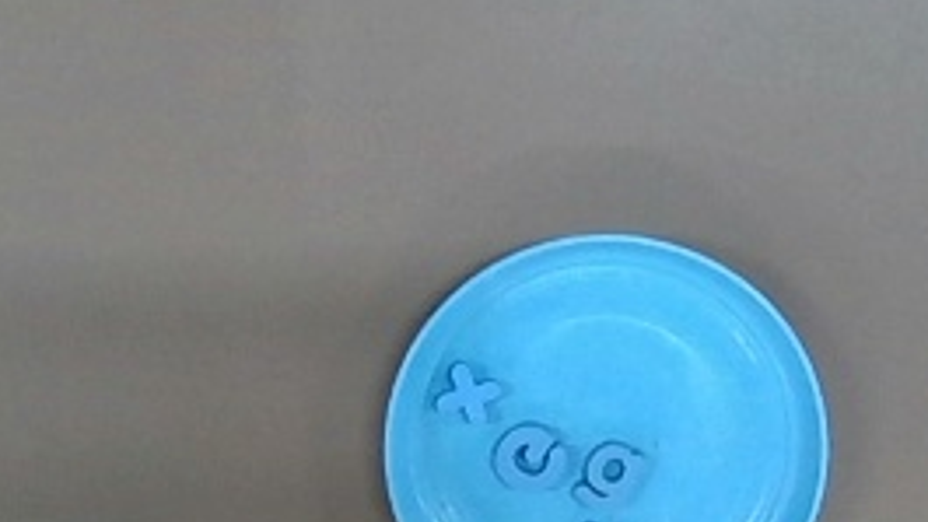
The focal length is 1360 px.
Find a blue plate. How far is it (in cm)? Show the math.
Location: (607, 425)
Edges: (386, 448), (828, 448)
Span in the image = 828 − 386 = 442 px
Real span ≈ 19.7 cm
Distance = focal length × real span / span in the image = 1360 × 19.7 / 442 = 60.6 cm
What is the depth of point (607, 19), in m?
0.593
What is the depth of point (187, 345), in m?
0.625
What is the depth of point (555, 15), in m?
0.593
